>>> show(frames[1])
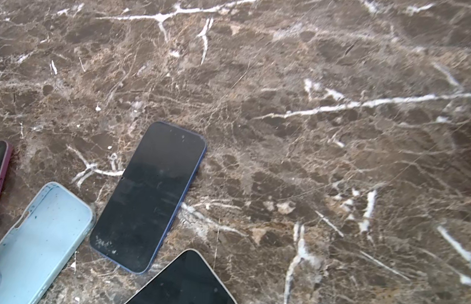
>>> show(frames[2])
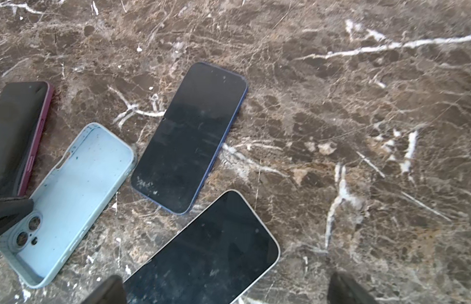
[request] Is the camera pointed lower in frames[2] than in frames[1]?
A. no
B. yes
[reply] B.
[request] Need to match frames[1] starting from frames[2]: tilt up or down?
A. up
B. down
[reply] A.
